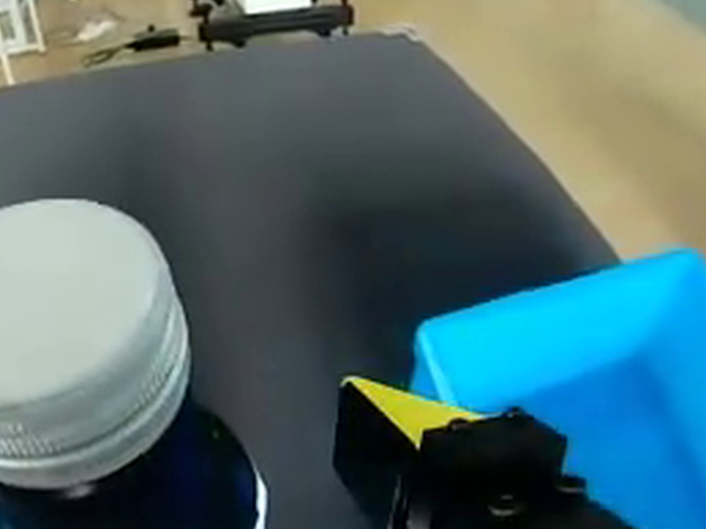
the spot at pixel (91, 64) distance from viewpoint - 2198 millimeters
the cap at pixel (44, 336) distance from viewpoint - 63 millimeters
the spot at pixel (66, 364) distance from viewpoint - 62 millimeters
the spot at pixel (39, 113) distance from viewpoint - 466 millimeters
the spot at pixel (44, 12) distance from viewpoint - 2714 millimeters
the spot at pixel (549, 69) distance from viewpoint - 2306 millimeters
